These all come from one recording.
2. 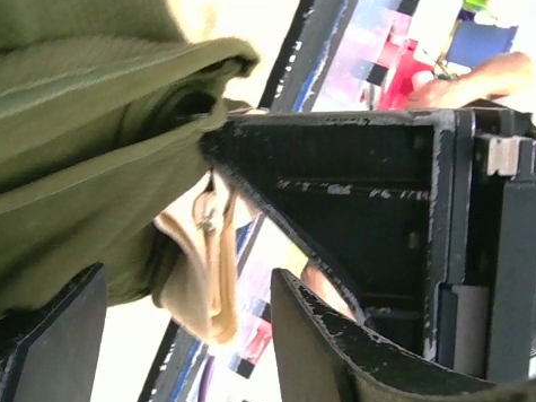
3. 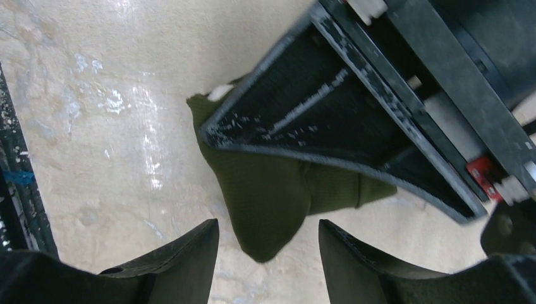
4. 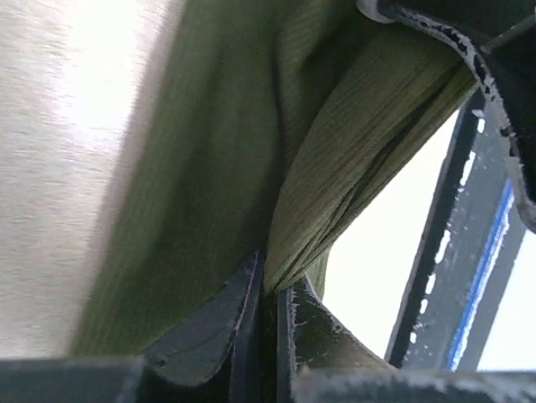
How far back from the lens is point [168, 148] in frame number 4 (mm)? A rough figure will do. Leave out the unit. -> 132
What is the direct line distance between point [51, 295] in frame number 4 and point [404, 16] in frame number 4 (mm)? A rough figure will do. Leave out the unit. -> 121
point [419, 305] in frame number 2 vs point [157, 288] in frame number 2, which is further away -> point [157, 288] in frame number 2
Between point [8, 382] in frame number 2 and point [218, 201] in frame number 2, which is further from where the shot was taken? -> point [218, 201] in frame number 2
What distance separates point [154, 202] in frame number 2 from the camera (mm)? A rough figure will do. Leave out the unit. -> 147
